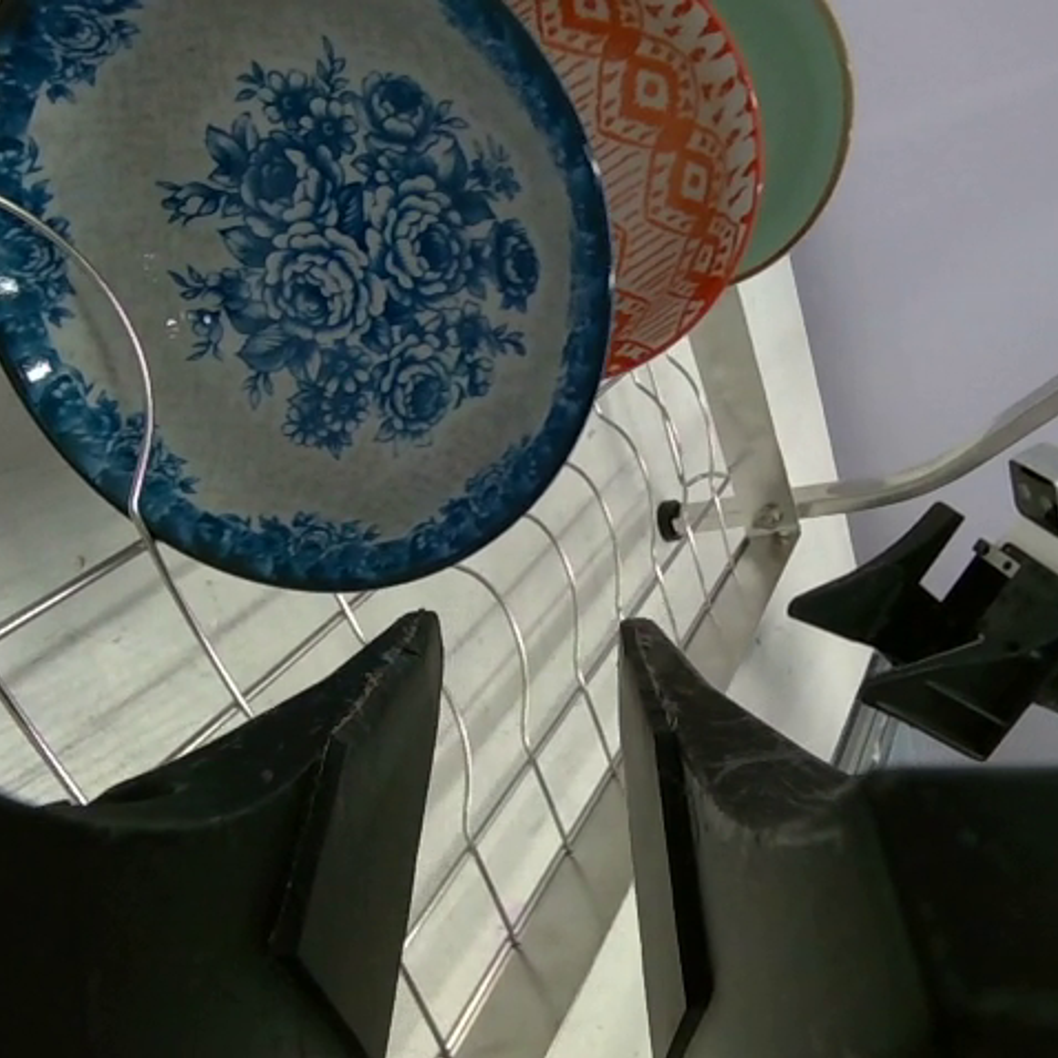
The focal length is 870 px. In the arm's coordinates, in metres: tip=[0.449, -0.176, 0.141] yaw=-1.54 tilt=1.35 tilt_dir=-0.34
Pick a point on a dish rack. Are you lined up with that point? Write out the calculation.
Dish rack: at (52, 654)
Spot straight below the gripper: (124, 675)
Gap right in the image ≈ -0.018 m
Gap up in the image ≈ 0.004 m
Image right, in the arm's axes = (cos(yaw), sin(yaw)) = (cos(-1.54), sin(-1.54)) = (0.031, -1.000)
Image up, in the arm's axes = (-sin(yaw), cos(yaw)) = (1.000, 0.031)
Move = gap right × image right + gap up × image up = -0.018 × (0.031, -1.000) + 0.004 × (1.000, 0.031) = (0.003, 0.018) m
Goal = tip + move = (0.449, -0.176) + (0.003, 0.018) = (0.452, -0.158) m
Length of the move = √(0.003² + 0.018²) = 0.018 m
Lined up (within 0.02 m)? 0.018 < 0.02, so yes
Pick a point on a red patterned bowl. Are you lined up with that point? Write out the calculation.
Red patterned bowl: at (651, 71)
Spot straight below the gripper: (124, 675)
Gap right in the image ≈ 0.068 m
Gap up in the image ≈ 0.174 m
Image right, in the arm's axes = (cos(yaw), sin(yaw)) = (cos(-1.54), sin(-1.54)) = (0.031, -1.000)
Image up, in the arm's axes = (-sin(yaw), cos(yaw)) = (1.000, 0.031)
Move = gap right × image right + gap up × image up = 0.068 × (0.031, -1.000) + 0.174 × (1.000, 0.031) = (0.176, -0.063) m
Goal = tip + move = (0.449, -0.176) + (0.176, -0.063) = (0.625, -0.239) m
Length of the move = √(0.176² + (-0.063)²) = 0.187 m
Lined up (within 0.02 m)? 0.187 ≥ 0.02, so no
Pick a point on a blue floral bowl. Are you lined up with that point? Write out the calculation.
Blue floral bowl: at (337, 204)
Spot straight below the gripper: (124, 675)
Gap right in the image ≈ -0.011 m, after correcting for the viewing angle (in raw pixels, the point is right of the landing spot)
Gap up in the image ≈ 0.096 m
Image right, in the arm's axes = (cos(yaw), sin(yaw)) = (cos(-1.54), sin(-1.54)) = (0.031, -1.000)
Image up, in the arm's axes = (-sin(yaw), cos(yaw)) = (1.000, 0.031)
Move = gap right × image right + gap up × image up = -0.011 × (0.031, -1.000) + 0.096 × (1.000, 0.031) = (0.096, 0.014) m
Goal = tip + move = (0.449, -0.176) + (0.096, 0.014) = (0.545, -0.162) m
Length of the move = √(0.096² + 0.014²) = 0.097 m
Lined up (within 0.02 m)? 0.097 ≥ 0.02, so no
